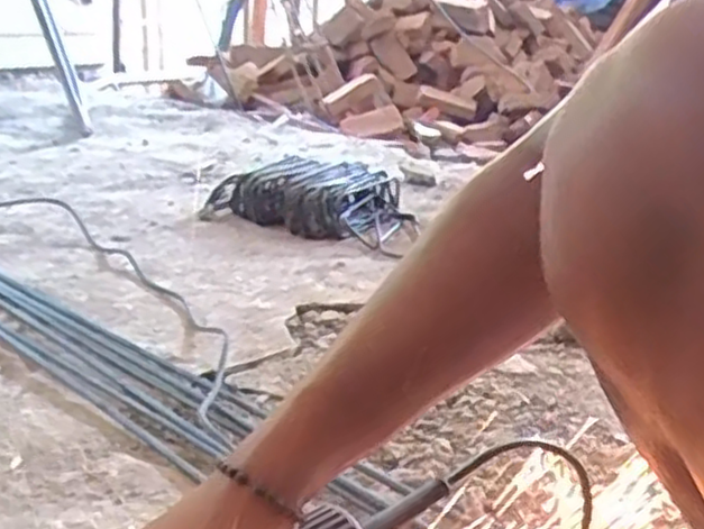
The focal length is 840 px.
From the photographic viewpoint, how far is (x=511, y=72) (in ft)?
7.721

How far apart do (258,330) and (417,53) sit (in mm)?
1397

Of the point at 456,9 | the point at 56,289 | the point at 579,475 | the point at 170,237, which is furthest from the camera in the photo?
the point at 456,9

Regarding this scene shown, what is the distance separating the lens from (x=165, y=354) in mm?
985

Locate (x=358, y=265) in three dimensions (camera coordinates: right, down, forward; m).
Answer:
(0.010, 0.002, 1.282)

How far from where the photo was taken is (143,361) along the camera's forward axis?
0.954 metres

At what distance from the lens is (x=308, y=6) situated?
231.7cm

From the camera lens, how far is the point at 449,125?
7.212ft

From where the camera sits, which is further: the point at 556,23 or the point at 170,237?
the point at 556,23

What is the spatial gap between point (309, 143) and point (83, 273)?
38.04 inches

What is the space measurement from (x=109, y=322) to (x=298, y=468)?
28.03 inches

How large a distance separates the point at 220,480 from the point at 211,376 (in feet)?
1.873

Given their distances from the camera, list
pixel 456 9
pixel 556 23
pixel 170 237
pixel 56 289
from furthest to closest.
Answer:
pixel 556 23 → pixel 456 9 → pixel 170 237 → pixel 56 289

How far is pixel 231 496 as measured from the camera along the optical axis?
376 millimetres

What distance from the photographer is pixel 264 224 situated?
1377 millimetres

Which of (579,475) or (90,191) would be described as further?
(90,191)

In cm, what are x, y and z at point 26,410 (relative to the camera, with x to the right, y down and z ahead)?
(-32.4, 14.6, 84.7)

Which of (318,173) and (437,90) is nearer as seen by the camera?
(318,173)

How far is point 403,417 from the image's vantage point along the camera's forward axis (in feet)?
1.392

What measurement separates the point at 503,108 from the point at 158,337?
153.9 cm

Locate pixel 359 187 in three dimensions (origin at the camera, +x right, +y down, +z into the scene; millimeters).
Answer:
(14, -134, 1469)

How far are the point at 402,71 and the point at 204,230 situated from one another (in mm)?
1082

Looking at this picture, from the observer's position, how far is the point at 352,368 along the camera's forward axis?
1.378 ft
